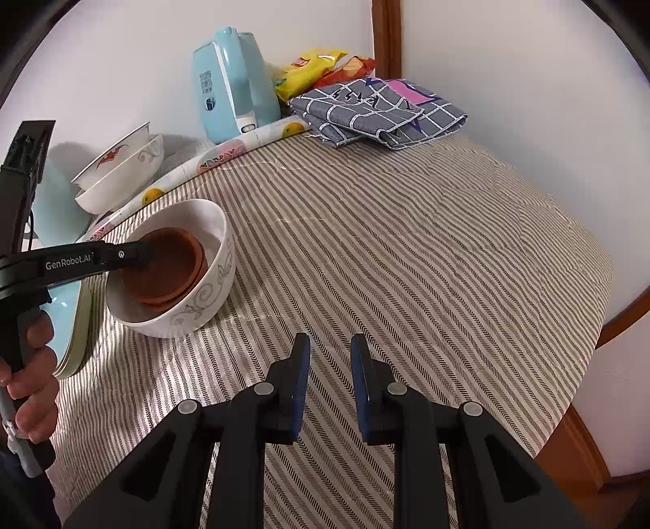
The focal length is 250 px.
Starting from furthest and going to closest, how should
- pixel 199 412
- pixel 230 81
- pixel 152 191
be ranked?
pixel 152 191 → pixel 230 81 → pixel 199 412

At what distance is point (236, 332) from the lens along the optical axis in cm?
18.2

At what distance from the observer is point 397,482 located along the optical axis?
1.74 inches

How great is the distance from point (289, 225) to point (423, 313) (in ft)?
0.490

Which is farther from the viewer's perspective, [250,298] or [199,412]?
[250,298]

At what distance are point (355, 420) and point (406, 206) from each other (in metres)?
0.206

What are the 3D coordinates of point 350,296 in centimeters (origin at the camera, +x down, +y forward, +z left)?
(1.5, 19.3, -1.6)

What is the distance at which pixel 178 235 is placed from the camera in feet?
0.586

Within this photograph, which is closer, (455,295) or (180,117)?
(455,295)

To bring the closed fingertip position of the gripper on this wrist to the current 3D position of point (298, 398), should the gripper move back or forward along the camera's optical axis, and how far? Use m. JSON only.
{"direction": "back", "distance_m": 0.051}

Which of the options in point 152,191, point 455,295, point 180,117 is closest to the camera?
point 455,295

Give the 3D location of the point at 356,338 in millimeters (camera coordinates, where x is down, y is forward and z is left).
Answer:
(28, 113, -12)

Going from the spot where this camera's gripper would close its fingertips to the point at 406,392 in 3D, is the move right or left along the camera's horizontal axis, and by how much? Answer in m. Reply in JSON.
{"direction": "right", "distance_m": 0.024}

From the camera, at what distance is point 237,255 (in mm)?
226

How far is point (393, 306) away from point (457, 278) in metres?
0.065

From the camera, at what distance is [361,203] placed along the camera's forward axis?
10.01 inches

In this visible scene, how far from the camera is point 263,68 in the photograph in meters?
0.299

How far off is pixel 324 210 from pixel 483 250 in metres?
0.166

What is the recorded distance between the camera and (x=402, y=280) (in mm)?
197

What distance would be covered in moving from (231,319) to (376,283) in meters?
0.120

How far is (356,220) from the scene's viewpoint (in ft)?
0.789

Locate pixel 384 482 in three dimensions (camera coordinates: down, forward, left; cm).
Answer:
(13.0, 11.7, -3.5)

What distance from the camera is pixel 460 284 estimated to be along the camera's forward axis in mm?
191

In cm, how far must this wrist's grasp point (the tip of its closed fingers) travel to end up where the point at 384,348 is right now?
5.5

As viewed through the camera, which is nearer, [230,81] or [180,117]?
[230,81]

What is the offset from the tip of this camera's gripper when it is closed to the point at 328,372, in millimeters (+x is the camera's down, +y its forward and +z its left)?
(28, 32, 2)

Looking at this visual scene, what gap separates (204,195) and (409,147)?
297 millimetres
